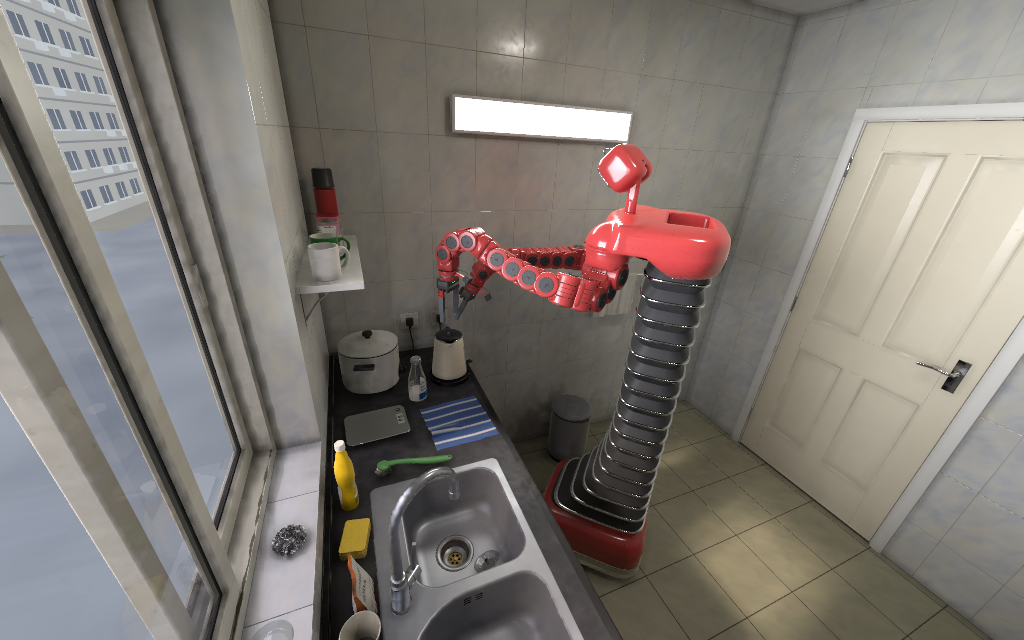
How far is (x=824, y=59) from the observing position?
1.952 meters

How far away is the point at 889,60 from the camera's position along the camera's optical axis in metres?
1.726

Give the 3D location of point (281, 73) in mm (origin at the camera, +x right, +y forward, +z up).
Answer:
(-806, 1337, 862)

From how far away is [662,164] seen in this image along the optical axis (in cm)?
208.7

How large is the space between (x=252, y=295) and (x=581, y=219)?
1.558 m

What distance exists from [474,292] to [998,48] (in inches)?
86.42

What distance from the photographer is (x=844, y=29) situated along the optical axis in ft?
6.111

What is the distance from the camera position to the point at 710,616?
1.663 meters

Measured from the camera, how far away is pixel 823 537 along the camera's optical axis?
203.8 centimetres

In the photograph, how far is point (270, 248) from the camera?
0.933m

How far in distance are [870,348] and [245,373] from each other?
2.657m

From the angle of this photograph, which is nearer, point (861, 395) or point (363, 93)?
point (363, 93)

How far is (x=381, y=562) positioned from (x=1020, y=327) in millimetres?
2408

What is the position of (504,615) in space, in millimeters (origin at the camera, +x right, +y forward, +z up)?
(-20, 1017, -785)

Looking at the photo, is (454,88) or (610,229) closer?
(610,229)

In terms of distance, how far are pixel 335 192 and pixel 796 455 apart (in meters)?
2.862

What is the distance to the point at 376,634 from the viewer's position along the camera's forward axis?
82.5 cm

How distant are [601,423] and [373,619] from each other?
2.177 meters

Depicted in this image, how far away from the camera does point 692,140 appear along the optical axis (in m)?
2.097

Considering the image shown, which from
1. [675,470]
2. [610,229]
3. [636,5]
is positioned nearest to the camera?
[610,229]

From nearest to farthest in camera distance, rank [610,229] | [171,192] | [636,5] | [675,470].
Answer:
[171,192] < [610,229] < [636,5] < [675,470]

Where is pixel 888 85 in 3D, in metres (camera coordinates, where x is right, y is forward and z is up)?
(1.711, 1.739, 1.066)

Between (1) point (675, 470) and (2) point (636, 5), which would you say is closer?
(2) point (636, 5)
